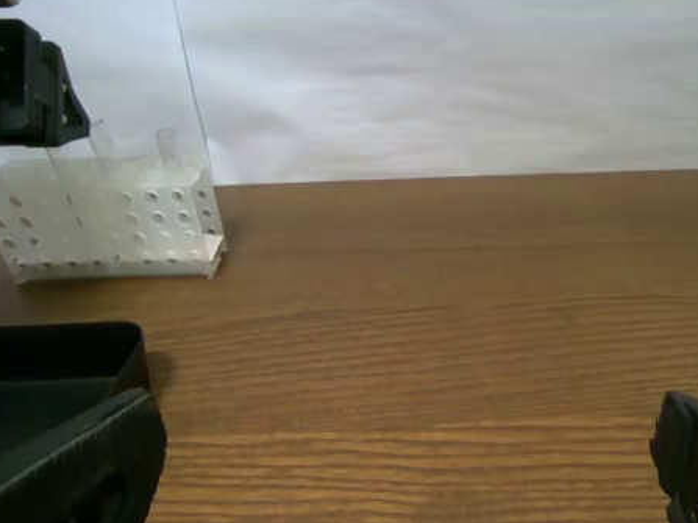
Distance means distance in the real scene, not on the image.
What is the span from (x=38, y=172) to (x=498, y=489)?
17.51 inches

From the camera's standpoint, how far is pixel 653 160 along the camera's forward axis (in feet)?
1.949

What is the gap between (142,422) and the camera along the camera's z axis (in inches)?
3.78

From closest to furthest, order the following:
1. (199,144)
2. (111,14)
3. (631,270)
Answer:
(631,270) < (111,14) < (199,144)

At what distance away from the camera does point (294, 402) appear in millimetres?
334

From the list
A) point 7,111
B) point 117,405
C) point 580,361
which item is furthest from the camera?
point 580,361

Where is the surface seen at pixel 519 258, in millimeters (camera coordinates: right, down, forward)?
(157, -3, 456)

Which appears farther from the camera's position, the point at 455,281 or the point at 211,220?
the point at 211,220

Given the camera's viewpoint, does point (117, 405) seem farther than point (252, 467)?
No

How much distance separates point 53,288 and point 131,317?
0.099 metres

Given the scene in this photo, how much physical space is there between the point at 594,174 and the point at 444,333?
364 millimetres

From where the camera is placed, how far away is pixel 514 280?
428mm

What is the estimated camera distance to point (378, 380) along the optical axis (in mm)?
343

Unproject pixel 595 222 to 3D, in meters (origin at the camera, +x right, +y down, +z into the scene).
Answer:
(0.256, -0.041, 0.502)

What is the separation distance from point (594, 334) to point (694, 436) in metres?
0.309

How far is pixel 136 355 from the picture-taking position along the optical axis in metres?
0.319

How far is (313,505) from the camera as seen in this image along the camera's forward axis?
27.0 cm

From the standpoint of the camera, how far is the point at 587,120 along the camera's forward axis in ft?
1.886

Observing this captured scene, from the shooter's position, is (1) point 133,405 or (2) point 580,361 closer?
(1) point 133,405

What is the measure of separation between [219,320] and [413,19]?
1.198ft

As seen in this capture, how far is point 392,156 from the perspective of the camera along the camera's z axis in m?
0.617

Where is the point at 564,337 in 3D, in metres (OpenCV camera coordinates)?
(0.159, 0.056, 0.359)

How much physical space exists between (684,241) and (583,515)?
0.330 m
